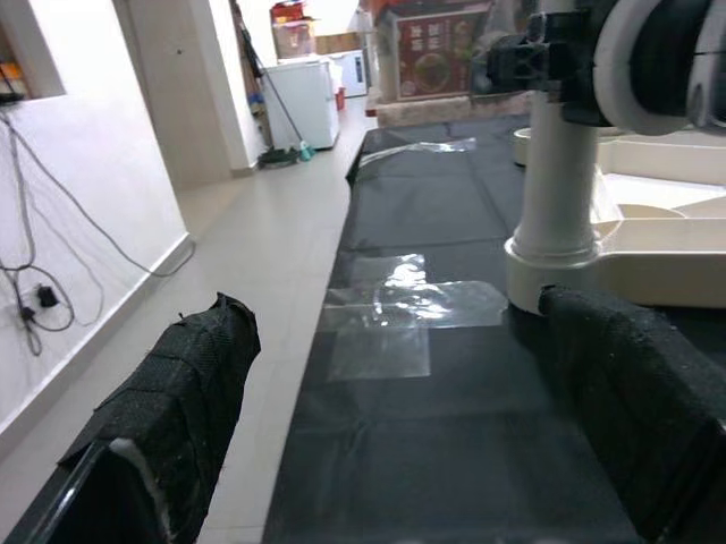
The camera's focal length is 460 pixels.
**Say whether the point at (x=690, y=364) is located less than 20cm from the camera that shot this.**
yes

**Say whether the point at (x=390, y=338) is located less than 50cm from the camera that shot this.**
yes

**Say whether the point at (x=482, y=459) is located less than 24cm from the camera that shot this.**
yes

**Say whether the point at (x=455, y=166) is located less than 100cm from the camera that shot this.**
yes

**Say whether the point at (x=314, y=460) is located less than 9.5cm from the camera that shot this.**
no

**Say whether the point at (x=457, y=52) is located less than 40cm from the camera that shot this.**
no

